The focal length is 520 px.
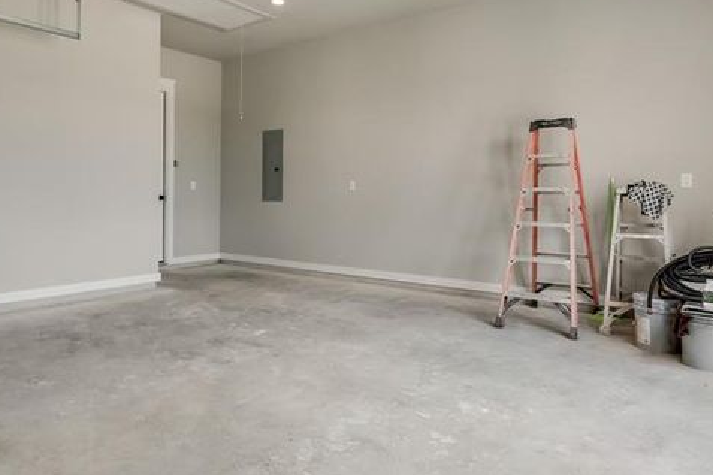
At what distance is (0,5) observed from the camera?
4177 mm

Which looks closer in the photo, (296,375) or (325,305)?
(296,375)

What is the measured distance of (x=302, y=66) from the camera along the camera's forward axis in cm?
695

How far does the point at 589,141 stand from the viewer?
5108mm

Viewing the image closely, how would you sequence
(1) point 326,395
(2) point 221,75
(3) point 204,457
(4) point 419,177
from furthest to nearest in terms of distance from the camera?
(2) point 221,75 → (4) point 419,177 → (1) point 326,395 → (3) point 204,457

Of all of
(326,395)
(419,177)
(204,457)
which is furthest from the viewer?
(419,177)

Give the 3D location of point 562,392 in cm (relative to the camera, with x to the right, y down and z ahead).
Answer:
(111, 84, 316)

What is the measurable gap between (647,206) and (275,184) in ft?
15.0

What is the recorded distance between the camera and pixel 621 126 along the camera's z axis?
497 centimetres

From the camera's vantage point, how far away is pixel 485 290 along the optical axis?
5768mm

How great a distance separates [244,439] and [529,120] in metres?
4.31

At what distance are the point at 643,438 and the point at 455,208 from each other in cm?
352

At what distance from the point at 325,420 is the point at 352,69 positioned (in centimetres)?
498

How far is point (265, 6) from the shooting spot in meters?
5.47

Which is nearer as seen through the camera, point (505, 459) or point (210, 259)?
point (505, 459)

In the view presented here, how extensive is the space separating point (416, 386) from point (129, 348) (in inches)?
78.3

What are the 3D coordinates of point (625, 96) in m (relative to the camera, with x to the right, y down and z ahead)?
(2.38, -1.31, 4.93)

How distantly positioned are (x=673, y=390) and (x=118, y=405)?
305 cm

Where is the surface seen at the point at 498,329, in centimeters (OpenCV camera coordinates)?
(110, 72, 449)

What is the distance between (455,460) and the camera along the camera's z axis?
230 centimetres

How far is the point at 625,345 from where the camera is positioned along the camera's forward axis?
4158mm

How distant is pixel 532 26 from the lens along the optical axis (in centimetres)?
531

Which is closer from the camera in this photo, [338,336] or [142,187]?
[338,336]
